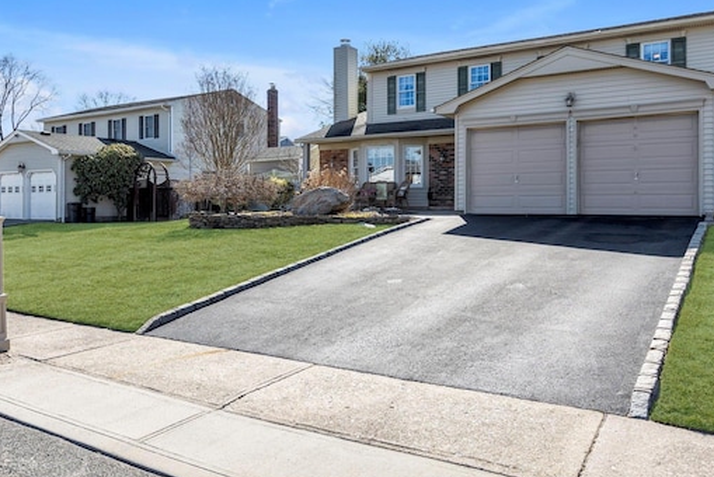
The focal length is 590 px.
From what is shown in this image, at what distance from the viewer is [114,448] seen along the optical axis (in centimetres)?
404

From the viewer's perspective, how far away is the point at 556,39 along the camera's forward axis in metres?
19.3

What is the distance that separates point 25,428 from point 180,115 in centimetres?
2725

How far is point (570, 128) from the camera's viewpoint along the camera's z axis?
47.8ft

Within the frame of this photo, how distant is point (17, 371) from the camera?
5824mm

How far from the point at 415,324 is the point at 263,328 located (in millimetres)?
1834

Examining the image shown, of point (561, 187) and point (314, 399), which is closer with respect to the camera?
point (314, 399)

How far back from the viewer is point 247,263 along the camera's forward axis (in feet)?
35.7

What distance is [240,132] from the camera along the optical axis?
2637 cm

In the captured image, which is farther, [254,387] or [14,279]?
[14,279]

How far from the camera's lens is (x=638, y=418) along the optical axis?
437 centimetres

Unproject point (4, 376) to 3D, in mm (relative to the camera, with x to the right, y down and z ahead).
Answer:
(-3339, 1307, 5640)

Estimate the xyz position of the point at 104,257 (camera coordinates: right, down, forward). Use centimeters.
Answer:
(-534, 40, 1253)

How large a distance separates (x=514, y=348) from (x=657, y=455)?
221 cm

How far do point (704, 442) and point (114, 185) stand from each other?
24.1m

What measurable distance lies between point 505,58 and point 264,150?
1360cm

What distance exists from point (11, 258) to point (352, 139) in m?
12.1

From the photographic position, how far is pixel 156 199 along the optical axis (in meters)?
24.5

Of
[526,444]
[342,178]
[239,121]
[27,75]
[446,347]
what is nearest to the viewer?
[526,444]

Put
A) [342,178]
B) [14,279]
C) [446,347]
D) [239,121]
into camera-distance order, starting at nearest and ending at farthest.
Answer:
1. [446,347]
2. [14,279]
3. [342,178]
4. [239,121]

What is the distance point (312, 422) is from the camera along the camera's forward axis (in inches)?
175

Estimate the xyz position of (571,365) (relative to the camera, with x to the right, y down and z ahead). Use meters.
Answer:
(1.94, 1.15, 5.42)

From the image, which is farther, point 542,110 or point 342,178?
point 342,178
